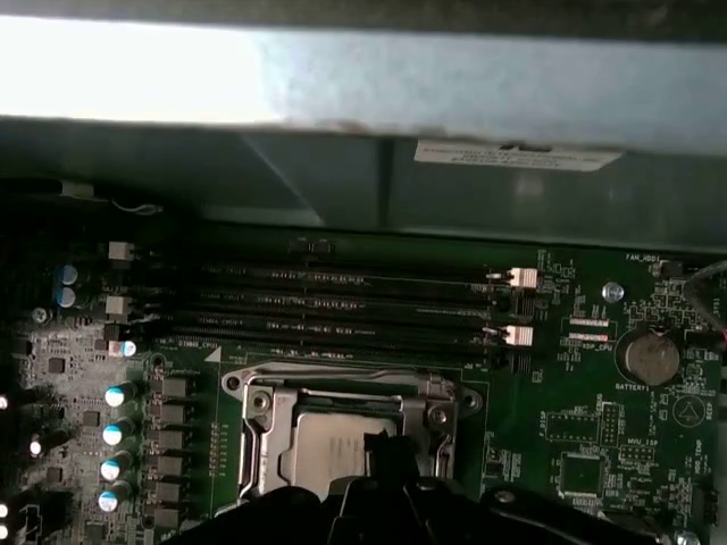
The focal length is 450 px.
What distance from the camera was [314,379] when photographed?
177 millimetres

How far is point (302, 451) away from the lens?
17.1cm

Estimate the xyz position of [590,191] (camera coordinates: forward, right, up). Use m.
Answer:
(0.091, 0.046, 0.018)

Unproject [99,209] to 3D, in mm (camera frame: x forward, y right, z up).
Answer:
(168, -99, 26)

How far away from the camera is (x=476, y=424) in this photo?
0.579 ft

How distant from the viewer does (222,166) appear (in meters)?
0.106

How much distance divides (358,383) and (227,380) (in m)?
0.053

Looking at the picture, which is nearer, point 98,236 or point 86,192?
point 86,192

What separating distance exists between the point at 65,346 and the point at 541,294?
7.65 inches

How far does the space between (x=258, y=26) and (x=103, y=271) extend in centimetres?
18.4

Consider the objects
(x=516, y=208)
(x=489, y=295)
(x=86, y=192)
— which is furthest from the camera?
(x=489, y=295)

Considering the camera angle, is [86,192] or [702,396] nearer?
[86,192]

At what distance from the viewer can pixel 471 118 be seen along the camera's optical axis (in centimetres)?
3.0

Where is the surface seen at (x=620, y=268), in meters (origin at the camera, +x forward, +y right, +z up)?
(0.174, 0.100, 0.004)

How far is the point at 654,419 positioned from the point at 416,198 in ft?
0.463

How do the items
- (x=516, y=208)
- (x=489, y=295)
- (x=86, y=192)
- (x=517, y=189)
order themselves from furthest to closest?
(x=489, y=295) > (x=86, y=192) > (x=516, y=208) > (x=517, y=189)

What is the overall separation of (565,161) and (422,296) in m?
0.107

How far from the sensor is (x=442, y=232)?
0.169 metres

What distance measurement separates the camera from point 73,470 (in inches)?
7.22

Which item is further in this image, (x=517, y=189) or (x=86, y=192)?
(x=86, y=192)

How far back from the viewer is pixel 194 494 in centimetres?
18.1

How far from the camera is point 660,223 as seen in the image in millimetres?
123

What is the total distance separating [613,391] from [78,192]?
20.4cm
